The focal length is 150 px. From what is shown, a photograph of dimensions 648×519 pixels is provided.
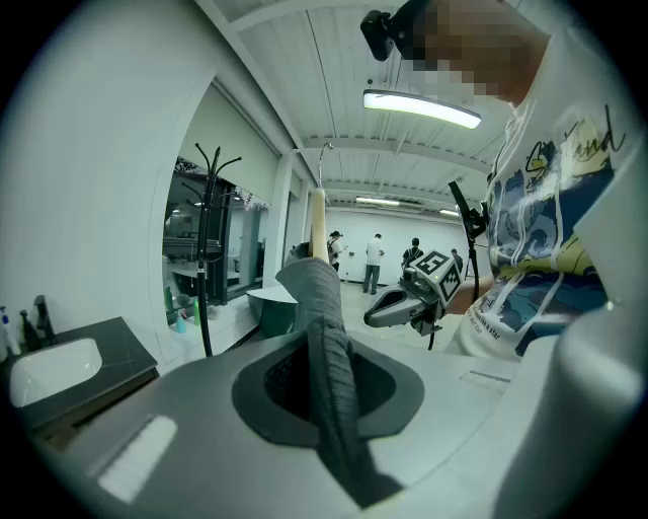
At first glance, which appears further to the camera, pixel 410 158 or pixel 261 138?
pixel 410 158

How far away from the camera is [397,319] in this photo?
0.228m

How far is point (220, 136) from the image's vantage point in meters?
1.020

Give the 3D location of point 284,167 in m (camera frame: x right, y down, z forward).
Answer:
(-0.629, -1.399, 2.134)

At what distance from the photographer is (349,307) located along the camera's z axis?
9.596 ft

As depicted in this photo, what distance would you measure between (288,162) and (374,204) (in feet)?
9.528

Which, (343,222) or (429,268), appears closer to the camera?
(429,268)

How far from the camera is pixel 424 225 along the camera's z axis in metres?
4.132

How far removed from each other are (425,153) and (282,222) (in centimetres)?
239.5

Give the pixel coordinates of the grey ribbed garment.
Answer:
[322, 305]

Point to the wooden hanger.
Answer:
[316,217]

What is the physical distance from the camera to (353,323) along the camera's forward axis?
225.7cm

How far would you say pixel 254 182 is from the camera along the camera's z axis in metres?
1.701

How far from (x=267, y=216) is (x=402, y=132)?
228.6cm

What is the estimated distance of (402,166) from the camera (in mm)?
2510

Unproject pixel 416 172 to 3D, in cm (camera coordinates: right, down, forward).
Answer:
(186.3, -172.2, 258.9)

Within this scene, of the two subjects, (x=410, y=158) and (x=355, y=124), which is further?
(x=410, y=158)

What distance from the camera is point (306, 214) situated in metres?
3.317

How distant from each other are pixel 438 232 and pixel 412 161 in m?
2.803
